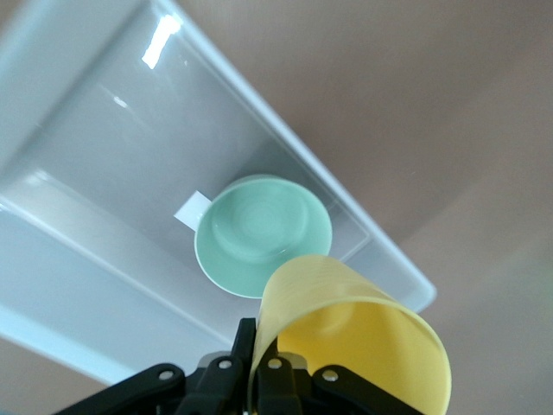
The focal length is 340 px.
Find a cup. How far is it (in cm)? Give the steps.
Position in the image: (265, 220)
Edges: (201, 268), (313, 194)
Apparent span = √((313 - 201)² + (268 - 194)²) = 134 px
Real span ≈ 12.2 cm
Depth = focal length × real span / apparent span = 340 × 12.2 / 134 = 31.0 cm
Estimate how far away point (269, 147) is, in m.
0.299
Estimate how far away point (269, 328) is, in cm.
13.3
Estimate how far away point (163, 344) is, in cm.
33.3
